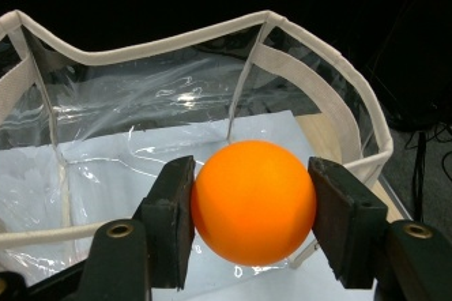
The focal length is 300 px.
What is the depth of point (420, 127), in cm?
144.5
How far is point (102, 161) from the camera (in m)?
0.389
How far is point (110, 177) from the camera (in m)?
0.380
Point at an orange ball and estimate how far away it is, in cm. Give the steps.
Location: (252, 192)
Opposite edges: (253, 140), (253, 264)
Span in the image = 264 - 140 = 124 px
True span ~ 3.9 cm
Depth = focal length * true span / span in the image = 300 * 3.9 / 124 = 9.4 cm
